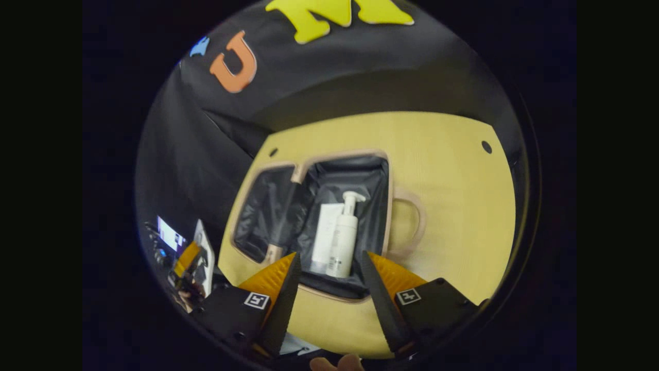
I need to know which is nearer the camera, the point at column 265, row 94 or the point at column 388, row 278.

the point at column 388, row 278

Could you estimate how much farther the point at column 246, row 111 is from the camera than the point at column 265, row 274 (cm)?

approx. 38.7cm

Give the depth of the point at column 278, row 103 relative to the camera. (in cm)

approx. 50.9cm

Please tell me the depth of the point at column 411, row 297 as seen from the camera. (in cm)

approx. 7.0cm

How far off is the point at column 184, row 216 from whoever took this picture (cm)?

approx. 85.4cm

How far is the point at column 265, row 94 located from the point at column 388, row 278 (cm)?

approx. 65.4cm

